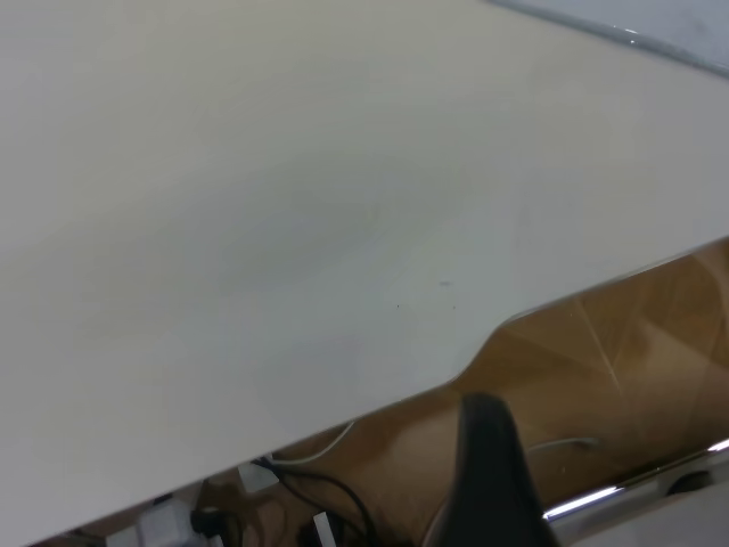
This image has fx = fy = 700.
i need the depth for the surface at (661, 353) About 120.3cm.
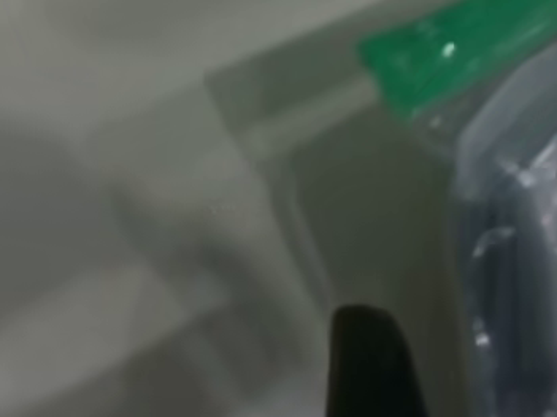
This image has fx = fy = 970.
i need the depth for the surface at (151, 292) About 14.0cm.
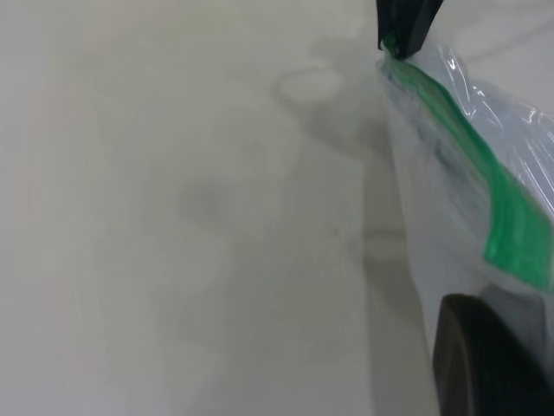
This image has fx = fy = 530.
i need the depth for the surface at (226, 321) About 33.2cm.
